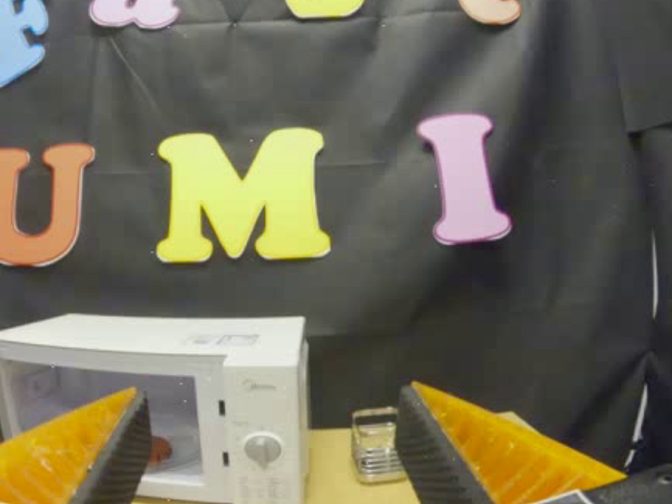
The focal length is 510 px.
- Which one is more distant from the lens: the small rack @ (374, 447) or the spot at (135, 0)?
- the spot at (135, 0)
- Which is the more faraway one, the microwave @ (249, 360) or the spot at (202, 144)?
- the spot at (202, 144)
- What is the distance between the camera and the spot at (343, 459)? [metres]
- 0.738 m
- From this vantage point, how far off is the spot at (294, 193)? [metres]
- 1.026 m
